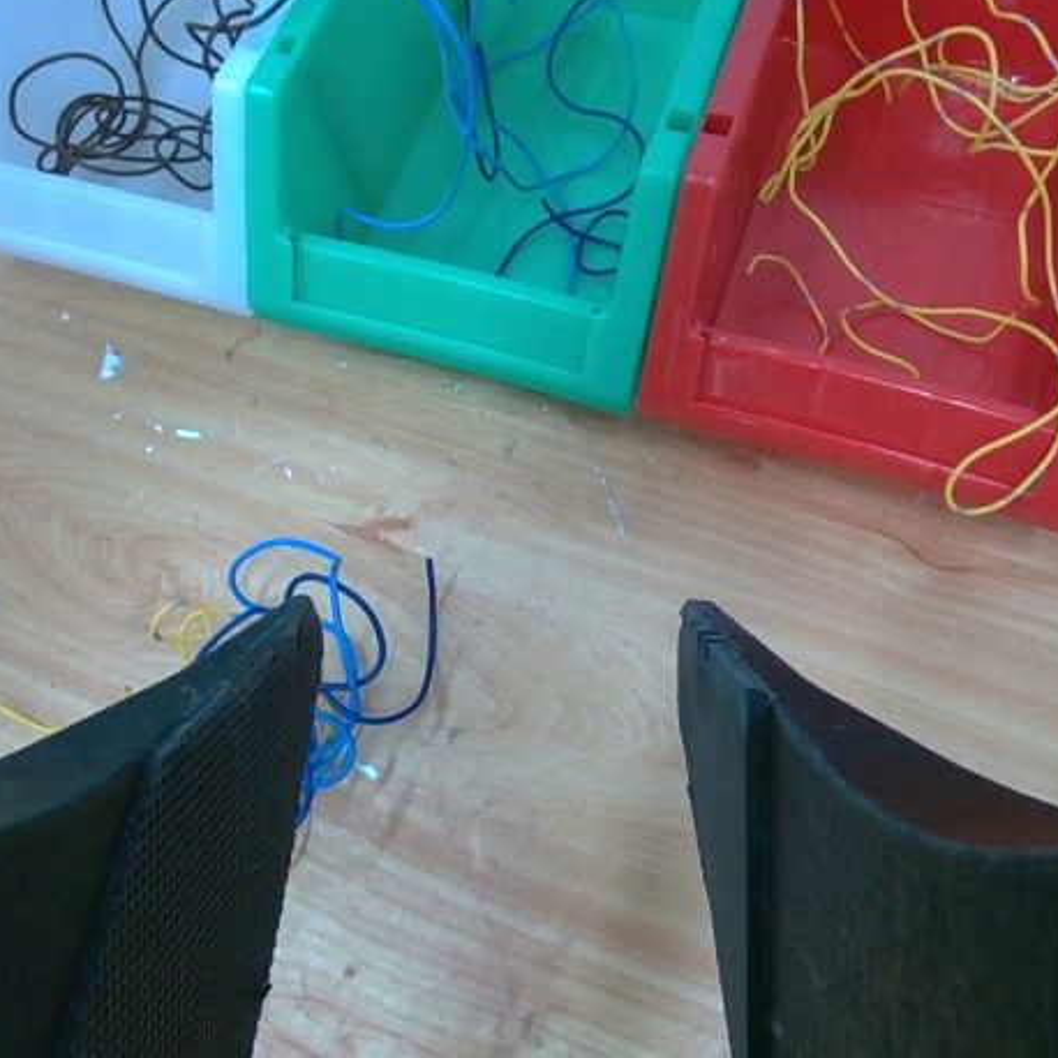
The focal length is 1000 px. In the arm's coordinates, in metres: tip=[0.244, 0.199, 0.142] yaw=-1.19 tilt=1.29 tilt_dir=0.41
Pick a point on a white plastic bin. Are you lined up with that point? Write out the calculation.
White plastic bin: at (1, 8)
Going straight down, the gripper lands at: (567, 769)
Gap right in the image ≈ -0.175 m
Gap up in the image ≈ 0.228 m
Image right, in the arm's axes = (cos(yaw), sin(yaw)) = (cos(-1.19), sin(-1.19)) = (0.372, -0.928)
Image up, in the arm's axes = (-sin(yaw), cos(yaw)) = (0.928, 0.372)
Move = gap right · image right + gap up · image up = -0.175 · (0.372, -0.928) + 0.228 · (0.928, 0.372) = (0.146, 0.247) m
Goal = tip + move = (0.244, 0.199) + (0.146, 0.247) = (0.390, 0.446) m
Length of the move = √(0.146² + 0.247²) = 0.287 m
Lined up (within 0.02 m)? 0.287 ≥ 0.02, so no
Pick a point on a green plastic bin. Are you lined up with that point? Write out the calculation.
Green plastic bin: at (349, 128)
Going straight down, the gripper lands at: (567, 769)
Gap right in the image ≈ -0.062 m
Gap up in the image ≈ 0.185 m
Image right, in the arm's axes = (cos(yaw), sin(yaw)) = (cos(-1.19), sin(-1.19)) = (0.372, -0.928)
Image up, in the arm's axes = (-sin(yaw), cos(yaw)) = (0.928, 0.372)
Move = gap right · image right + gap up · image up = -0.062 · (0.372, -0.928) + 0.185 · (0.928, 0.372) = (0.149, 0.126) m
Goal = tip + move = (0.244, 0.199) + (0.149, 0.126) = (0.393, 0.325) m
Length of the move = √(0.149² + 0.126²) = 0.195 m
Lined up (within 0.02 m)? 0.195 ≥ 0.02, so no
